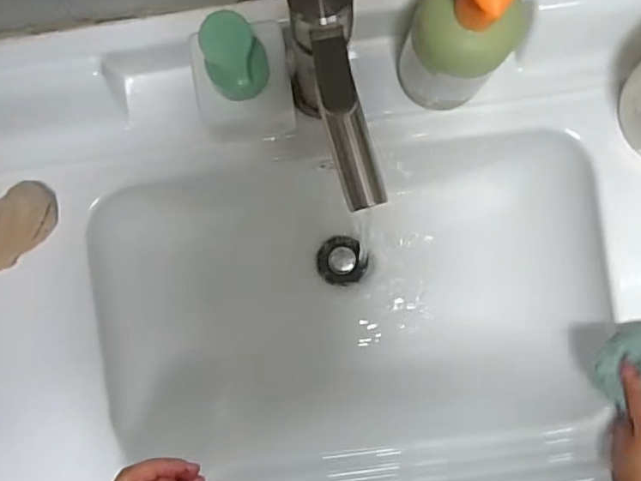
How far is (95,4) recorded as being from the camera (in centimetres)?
48.1

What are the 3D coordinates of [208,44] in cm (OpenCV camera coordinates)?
(-7.5, -12.8, 40.4)

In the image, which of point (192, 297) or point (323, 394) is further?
point (323, 394)

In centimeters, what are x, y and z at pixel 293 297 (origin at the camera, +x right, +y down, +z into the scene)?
(-3.1, 6.7, 66.0)

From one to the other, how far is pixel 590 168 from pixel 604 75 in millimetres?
80

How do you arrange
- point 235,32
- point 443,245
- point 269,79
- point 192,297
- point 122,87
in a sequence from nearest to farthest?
point 235,32, point 269,79, point 122,87, point 192,297, point 443,245

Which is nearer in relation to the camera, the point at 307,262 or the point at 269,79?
the point at 269,79

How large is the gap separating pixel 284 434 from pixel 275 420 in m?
0.02

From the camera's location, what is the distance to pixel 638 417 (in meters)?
0.48

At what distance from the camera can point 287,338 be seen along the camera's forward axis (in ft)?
2.16

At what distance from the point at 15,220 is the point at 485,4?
1.380 ft

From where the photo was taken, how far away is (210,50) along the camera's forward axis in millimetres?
406

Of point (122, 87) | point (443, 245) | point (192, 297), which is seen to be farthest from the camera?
point (443, 245)

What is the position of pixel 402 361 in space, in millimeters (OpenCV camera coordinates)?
(95, 142, 671)

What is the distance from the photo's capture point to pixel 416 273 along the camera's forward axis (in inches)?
26.32

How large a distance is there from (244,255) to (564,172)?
0.33 meters

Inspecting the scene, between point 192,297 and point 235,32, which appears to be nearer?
point 235,32

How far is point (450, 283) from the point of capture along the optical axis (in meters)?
0.66

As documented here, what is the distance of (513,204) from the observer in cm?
61.2

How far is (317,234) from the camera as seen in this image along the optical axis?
0.67m

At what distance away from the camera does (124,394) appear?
21.24 inches

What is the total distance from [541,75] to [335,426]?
0.42m

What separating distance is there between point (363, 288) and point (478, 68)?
12.03 inches
